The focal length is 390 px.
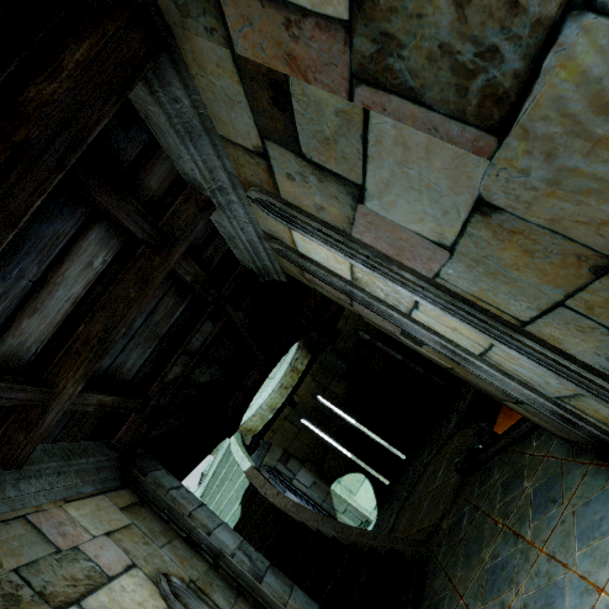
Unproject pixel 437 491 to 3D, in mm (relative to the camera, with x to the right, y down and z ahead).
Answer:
(2573, 3689, 7832)

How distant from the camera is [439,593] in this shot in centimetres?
501

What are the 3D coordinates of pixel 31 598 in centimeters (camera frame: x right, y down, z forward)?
(-179, 192, 238)

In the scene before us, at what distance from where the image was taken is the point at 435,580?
17.6 ft

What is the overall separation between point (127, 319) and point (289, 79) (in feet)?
8.09

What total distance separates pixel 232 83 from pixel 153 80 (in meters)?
0.60

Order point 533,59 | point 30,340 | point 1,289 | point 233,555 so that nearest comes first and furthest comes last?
point 533,59 < point 1,289 < point 30,340 < point 233,555

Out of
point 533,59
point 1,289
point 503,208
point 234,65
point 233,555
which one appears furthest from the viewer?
point 233,555

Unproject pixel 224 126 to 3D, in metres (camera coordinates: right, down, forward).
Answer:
(-0.53, -1.17, 2.61)

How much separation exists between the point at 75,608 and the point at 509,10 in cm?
384

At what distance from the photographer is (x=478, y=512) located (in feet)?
18.0

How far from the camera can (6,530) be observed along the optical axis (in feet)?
8.95

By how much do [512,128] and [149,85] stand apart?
2.06 meters

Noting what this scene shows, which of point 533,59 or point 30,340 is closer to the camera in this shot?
point 533,59

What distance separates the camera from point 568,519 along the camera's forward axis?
3.67 meters

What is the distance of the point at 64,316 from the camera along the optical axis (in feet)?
10.3

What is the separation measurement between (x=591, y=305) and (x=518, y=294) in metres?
0.35

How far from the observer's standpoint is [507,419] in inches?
454

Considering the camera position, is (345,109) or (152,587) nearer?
(345,109)

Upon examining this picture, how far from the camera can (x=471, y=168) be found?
1667 mm

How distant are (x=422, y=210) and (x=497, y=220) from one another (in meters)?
0.39

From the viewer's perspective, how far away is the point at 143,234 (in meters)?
3.13
